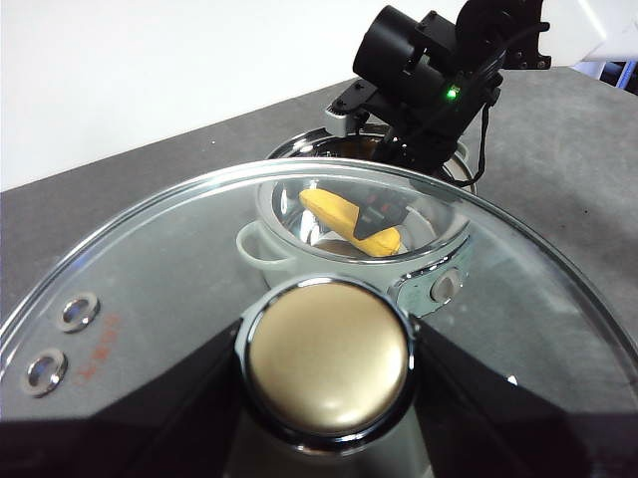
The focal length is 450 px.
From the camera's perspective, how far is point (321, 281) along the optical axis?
0.368 feet

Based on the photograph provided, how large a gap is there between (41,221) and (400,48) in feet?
1.88

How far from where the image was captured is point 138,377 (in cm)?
15.7

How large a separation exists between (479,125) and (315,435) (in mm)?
812

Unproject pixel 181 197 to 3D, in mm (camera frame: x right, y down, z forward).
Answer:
(-64, -19, 201)

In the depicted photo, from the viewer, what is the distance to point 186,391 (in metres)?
0.09

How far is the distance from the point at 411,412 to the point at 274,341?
0.04m

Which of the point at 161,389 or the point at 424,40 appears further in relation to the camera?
the point at 424,40

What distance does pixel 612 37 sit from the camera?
12.24 inches

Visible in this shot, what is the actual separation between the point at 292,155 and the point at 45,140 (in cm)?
42.5

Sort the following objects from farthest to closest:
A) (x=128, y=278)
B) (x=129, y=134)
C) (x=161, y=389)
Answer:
(x=129, y=134)
(x=128, y=278)
(x=161, y=389)

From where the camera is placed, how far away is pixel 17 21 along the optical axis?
23.10 inches

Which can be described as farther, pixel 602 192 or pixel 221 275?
pixel 602 192

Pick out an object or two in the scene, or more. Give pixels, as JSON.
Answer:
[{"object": "glass lid", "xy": [179, 259]}, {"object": "corn", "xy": [344, 220]}]

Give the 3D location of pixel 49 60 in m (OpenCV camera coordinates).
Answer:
(-0.387, -0.251, 0.634)

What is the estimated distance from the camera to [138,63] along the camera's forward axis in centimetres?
70.6

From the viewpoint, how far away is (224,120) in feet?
2.80

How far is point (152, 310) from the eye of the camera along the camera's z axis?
6.85 inches
